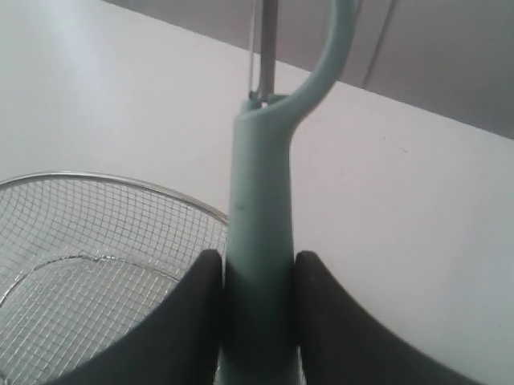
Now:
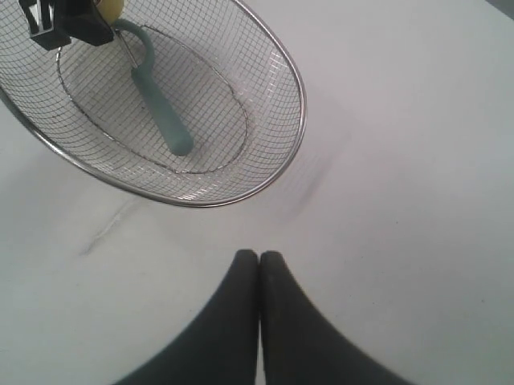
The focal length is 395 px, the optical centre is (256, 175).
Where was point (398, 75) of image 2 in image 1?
[435, 245]
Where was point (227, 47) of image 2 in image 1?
hidden
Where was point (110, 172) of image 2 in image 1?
out of view
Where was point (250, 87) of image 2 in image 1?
hidden
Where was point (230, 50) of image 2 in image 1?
hidden
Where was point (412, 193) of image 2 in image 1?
out of view
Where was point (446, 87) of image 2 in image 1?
[498, 248]
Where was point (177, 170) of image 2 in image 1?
out of view
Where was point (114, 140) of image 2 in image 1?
out of view
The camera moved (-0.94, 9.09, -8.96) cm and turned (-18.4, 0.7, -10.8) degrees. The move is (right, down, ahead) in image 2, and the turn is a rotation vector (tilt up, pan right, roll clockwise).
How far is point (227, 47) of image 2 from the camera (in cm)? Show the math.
Same point in image 1: hidden, so can't triangulate
Estimated depth ≈ 42.2 cm
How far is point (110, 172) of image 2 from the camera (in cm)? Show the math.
Same point in image 1: out of view, so can't triangulate
Estimated depth ≈ 38.8 cm
